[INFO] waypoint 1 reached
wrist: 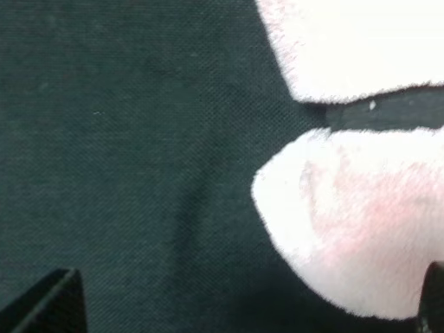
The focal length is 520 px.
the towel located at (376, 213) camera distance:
21.1 cm.
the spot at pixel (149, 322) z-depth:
28.6 cm.
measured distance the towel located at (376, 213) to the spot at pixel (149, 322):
14.3 cm.
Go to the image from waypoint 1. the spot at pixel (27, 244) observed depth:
27.9 cm.
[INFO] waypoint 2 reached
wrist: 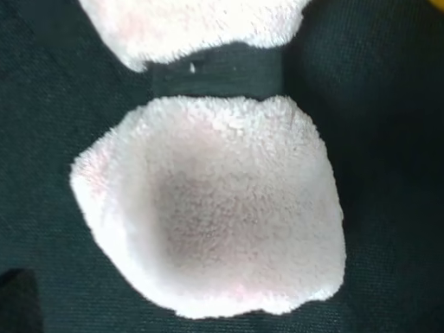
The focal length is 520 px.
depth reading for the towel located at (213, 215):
18.0 cm.
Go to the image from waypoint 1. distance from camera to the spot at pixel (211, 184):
28.0 cm.
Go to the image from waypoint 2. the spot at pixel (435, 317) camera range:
27.1 cm.
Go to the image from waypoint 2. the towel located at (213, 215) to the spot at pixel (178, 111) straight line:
3.8 cm.
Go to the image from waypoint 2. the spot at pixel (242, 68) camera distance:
18.5 cm.
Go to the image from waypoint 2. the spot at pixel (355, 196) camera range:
25.7 cm.
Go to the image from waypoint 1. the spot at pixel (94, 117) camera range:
27.4 cm.
